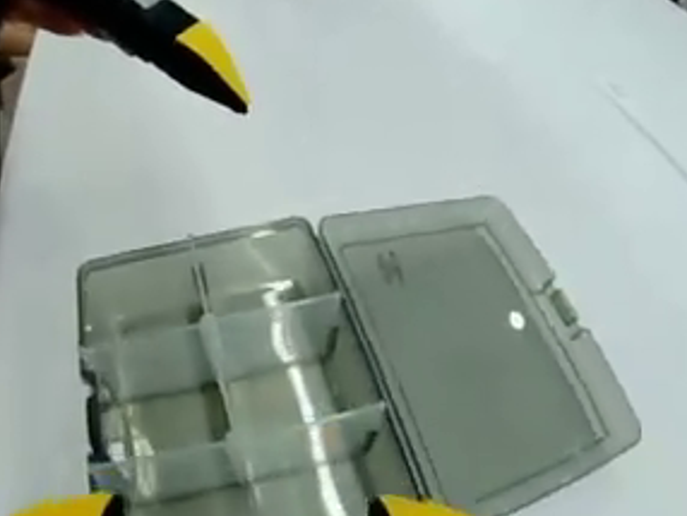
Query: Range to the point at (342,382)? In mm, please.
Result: Around 234 mm.
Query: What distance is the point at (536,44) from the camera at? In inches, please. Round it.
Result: Around 21 in.
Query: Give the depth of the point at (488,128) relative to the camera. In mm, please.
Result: Around 400 mm.
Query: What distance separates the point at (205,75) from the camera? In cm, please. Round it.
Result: Around 21 cm.
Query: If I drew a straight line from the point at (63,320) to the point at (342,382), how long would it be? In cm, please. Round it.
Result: Around 16 cm.
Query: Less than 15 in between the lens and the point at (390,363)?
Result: Yes.
